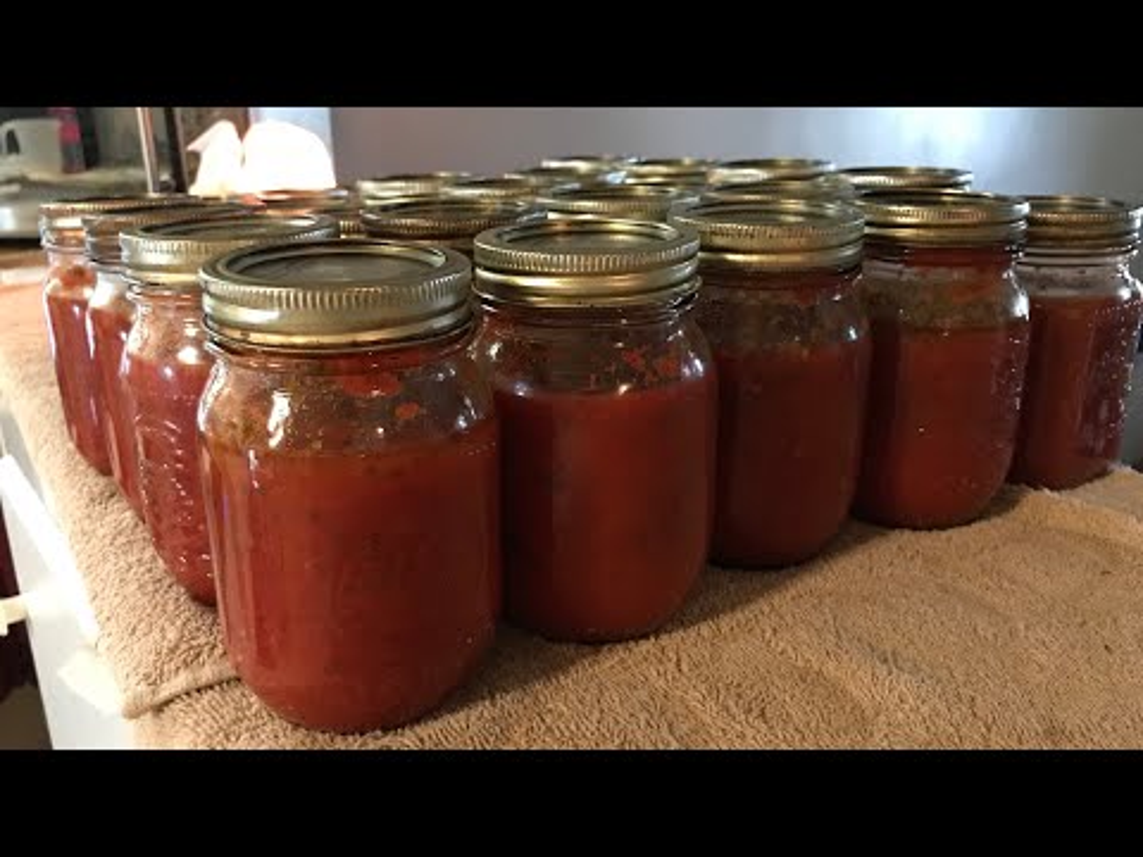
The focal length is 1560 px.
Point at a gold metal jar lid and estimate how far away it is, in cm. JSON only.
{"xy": [334, 293], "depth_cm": 40.5}
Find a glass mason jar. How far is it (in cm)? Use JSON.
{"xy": [351, 477], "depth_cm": 41.3}
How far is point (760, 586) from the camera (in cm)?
52.8
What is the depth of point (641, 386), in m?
0.460
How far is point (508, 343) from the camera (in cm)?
47.0
